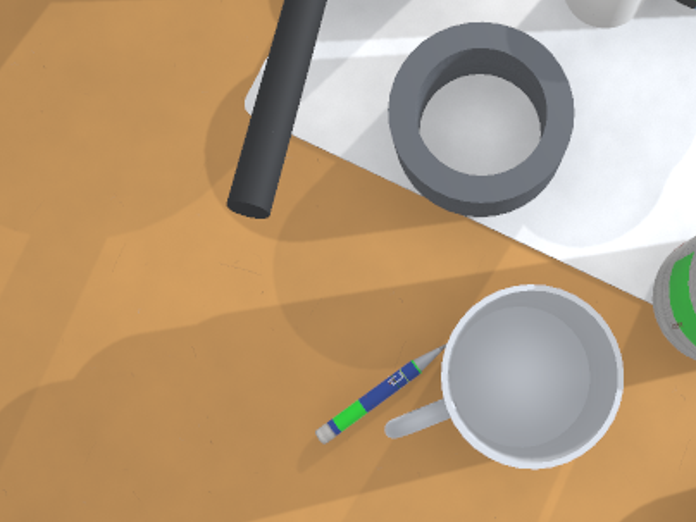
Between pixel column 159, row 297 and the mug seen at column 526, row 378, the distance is 23 cm.
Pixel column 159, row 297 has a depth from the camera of 60 cm.
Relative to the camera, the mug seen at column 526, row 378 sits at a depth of 56 cm.
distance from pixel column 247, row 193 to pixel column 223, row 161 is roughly 14 cm
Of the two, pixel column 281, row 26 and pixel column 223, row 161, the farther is pixel column 223, row 161.
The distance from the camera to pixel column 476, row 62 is 57 cm.
